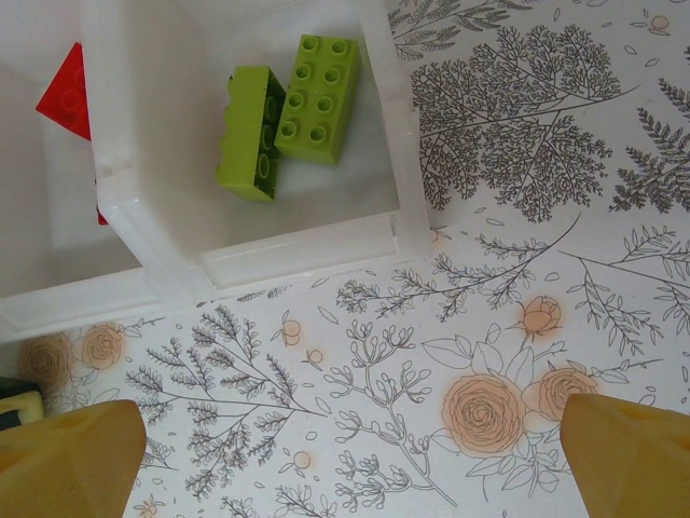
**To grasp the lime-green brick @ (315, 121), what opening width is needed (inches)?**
1.3 inches

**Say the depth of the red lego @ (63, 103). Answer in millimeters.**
246 millimeters

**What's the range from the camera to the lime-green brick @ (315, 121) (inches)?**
8.6 inches

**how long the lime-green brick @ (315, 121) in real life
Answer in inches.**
2.5 inches

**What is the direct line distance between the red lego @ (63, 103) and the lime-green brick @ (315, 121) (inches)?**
6.1 inches

